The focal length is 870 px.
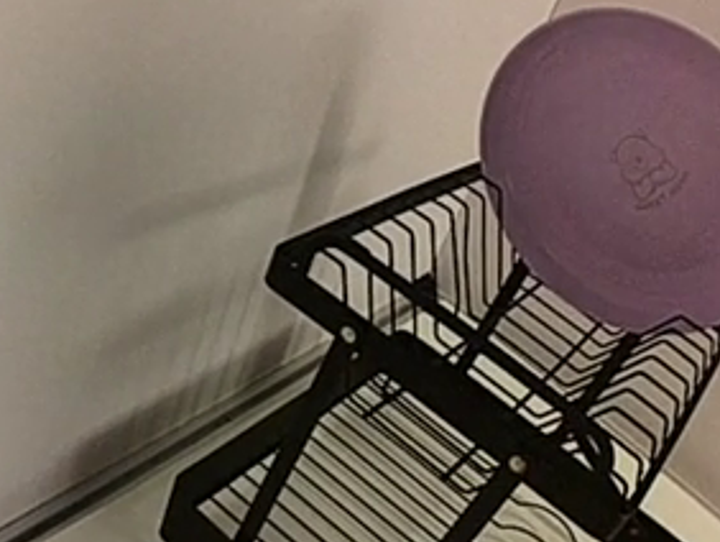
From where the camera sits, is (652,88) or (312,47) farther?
(312,47)

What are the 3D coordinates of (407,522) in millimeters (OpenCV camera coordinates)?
(37, 184, 623)

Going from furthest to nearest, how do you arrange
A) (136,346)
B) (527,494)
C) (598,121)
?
(527,494) → (136,346) → (598,121)

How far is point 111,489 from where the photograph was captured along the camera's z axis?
576 mm

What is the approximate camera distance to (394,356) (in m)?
0.39

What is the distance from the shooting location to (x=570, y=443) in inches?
15.11

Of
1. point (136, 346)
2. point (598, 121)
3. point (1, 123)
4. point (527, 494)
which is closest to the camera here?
point (1, 123)

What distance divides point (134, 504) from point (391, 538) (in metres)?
0.19

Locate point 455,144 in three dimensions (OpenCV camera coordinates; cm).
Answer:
(8.7, -11.4, 78.0)

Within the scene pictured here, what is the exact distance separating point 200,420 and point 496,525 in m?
0.25

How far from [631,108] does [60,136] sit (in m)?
0.31

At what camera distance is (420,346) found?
38.9 cm

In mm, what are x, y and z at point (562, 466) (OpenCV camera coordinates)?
(87, 80, 355)

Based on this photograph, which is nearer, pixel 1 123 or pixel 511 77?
pixel 1 123

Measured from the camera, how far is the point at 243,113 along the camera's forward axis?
0.50 m

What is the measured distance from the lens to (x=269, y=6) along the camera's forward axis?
458 millimetres

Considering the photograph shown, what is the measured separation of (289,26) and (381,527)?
0.35 m

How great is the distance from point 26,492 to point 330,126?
31.7cm

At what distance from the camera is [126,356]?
53.9 cm

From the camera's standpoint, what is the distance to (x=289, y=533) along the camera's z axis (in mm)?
578

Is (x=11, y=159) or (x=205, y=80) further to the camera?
(x=205, y=80)

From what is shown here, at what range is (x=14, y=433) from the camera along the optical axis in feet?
1.57

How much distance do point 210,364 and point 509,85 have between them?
0.976 feet
